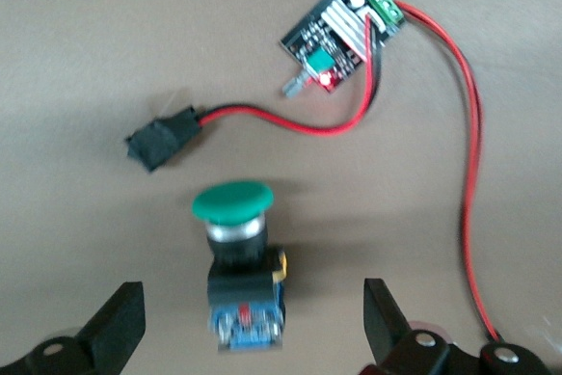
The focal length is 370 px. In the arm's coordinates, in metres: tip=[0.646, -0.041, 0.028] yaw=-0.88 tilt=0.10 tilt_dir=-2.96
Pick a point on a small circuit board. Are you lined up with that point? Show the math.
Small circuit board: at (343, 37)
Spot straight below the gripper: (259, 272)
Error right in the picture ≈ 0.040 m
Error up in the picture ≈ 0.110 m
Picture right, in the arm's axes = (cos(yaw), sin(yaw)) = (cos(-0.88), sin(-0.88)) = (0.637, -0.771)
Picture up, in the arm's axes = (-sin(yaw), cos(yaw)) = (0.771, 0.637)
Move = error right × picture right + error up × picture up = 0.040 × (0.637, -0.771) + 0.110 × (0.771, 0.637) = (0.110, 0.039) m
Goal = tip + move = (0.646, -0.041) + (0.110, 0.039) = (0.756, -0.002) m
Length of the move = √(0.110² + 0.039²) = 0.117 m
Lined up (within 0.02 m)? 0.117 ≥ 0.02, so no
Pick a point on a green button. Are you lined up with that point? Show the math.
Green button: at (239, 240)
Spot straight below the gripper: (259, 272)
Error right in the picture ≈ -0.009 m
Error up in the picture ≈ 0.017 m
Picture right, in the arm's axes = (cos(yaw), sin(yaw)) = (cos(-0.88), sin(-0.88)) = (0.637, -0.771)
Picture up, in the arm's axes = (-sin(yaw), cos(yaw)) = (0.771, 0.637)
Move = error right × picture right + error up × picture up = -0.009 × (0.637, -0.771) + 0.017 × (0.771, 0.637) = (0.007, 0.018) m
Goal = tip + move = (0.646, -0.041) + (0.007, 0.018) = (0.653, -0.023) m
Length of the move = √(0.007² + 0.018²) = 0.019 m
Lined up (within 0.02 m)? 0.019 < 0.02, so yes
